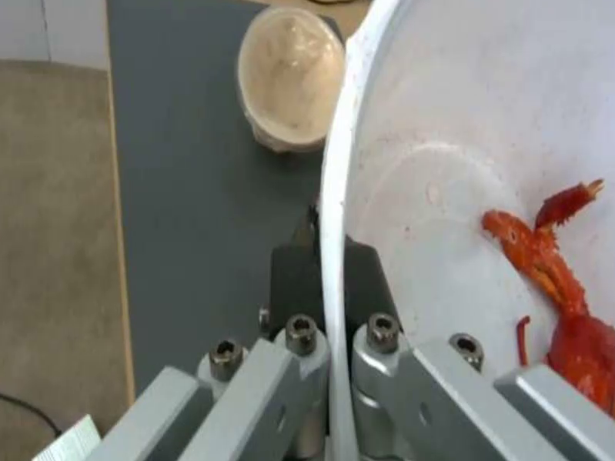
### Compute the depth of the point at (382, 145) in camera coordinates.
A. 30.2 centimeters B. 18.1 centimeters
B

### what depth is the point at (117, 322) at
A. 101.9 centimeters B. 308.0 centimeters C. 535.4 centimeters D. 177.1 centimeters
A

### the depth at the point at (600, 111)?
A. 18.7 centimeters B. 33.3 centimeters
A

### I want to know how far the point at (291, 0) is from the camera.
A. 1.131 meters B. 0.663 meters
B

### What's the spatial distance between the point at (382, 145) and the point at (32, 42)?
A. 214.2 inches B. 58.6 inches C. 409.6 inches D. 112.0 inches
B

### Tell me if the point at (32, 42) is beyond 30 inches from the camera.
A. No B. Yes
B

